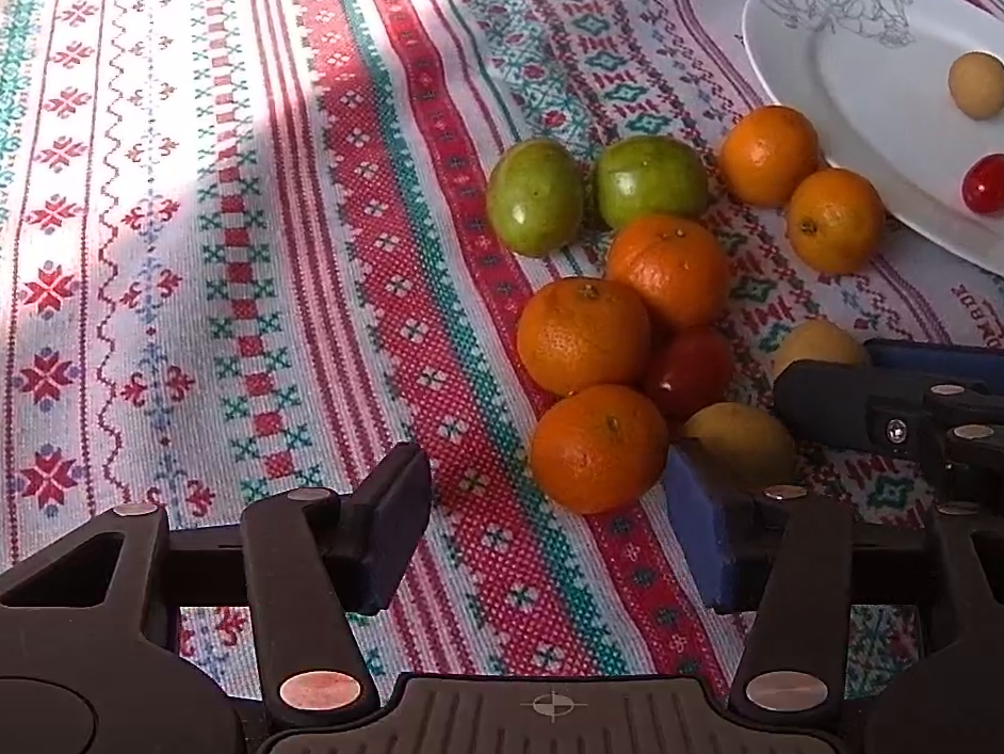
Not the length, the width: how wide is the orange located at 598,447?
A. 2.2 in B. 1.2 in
B
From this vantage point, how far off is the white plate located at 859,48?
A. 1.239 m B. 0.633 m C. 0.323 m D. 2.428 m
C
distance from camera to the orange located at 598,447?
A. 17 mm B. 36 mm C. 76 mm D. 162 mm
D
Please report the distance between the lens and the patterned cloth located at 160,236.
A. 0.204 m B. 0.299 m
A
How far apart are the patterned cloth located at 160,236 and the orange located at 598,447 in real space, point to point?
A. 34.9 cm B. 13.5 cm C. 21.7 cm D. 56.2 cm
B
